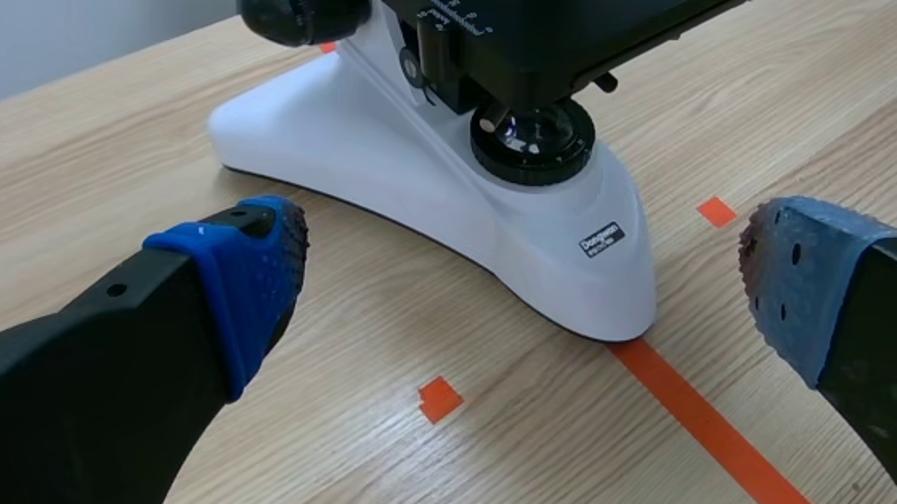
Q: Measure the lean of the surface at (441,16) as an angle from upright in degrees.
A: 82 deg.
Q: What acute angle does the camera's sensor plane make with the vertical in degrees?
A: 53 deg.
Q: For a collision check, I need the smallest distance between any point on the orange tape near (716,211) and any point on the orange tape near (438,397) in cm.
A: 19.7 cm.
